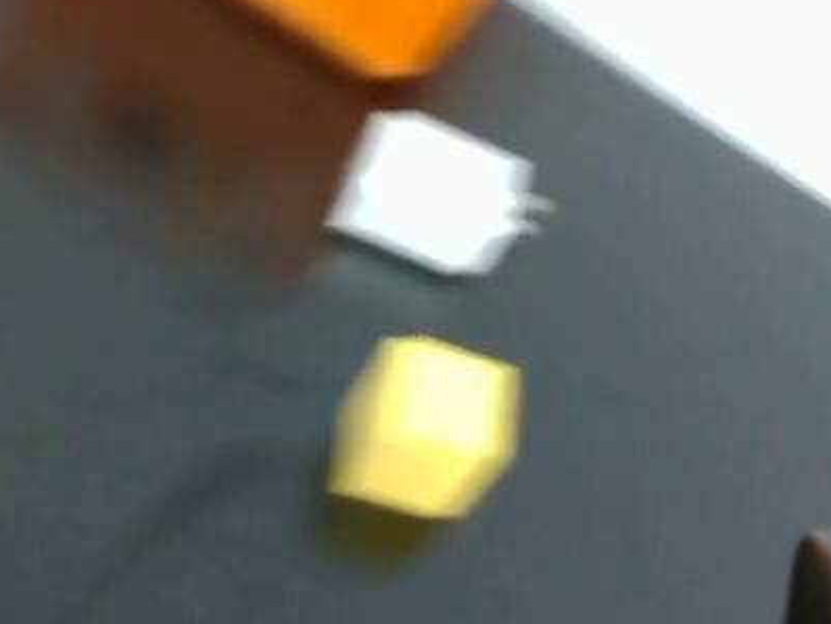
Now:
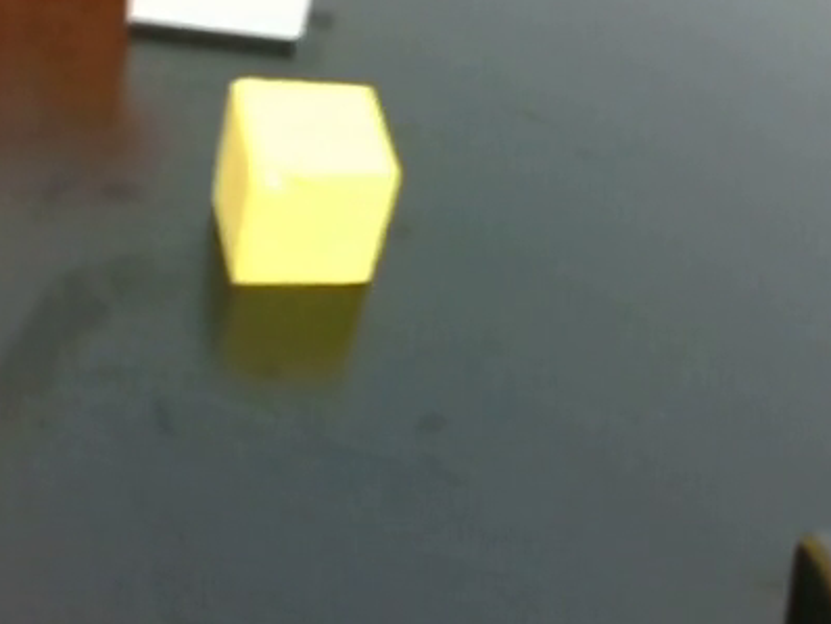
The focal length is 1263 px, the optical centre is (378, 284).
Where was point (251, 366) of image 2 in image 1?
[334, 566]
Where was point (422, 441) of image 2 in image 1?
out of view
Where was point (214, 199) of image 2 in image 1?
[352, 406]
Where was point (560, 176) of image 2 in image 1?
[636, 467]
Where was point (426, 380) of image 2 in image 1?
[464, 623]
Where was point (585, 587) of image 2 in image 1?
out of view
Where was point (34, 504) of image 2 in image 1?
out of view
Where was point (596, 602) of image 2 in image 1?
out of view
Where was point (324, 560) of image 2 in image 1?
out of view
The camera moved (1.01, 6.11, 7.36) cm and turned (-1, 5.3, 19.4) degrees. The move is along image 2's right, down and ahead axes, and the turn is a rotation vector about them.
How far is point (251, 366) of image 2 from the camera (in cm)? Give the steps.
In image 1: (334, 566)
Lens distortion: small
Without the rotation = (334, 566) rotated by (1, -5.3, -19.4) degrees = (312, 563)
Parallax in y = 563 − 366 = 197 px
Pixels from centre = 563 − 284 = 279 px
Depth = (focal length × move down − pixels from centre × move ahead) ÷ parallax = (1263 × 6.11 − 279 × 7.36) ÷ 197 = (7716.93 − 2053.44) ÷ 197 = 5663.49 ÷ 197 = 28.7 cm
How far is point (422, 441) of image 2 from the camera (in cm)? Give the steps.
In image 1: out of view, so can't triangulate
Estimated depth ≈ 28.4 cm
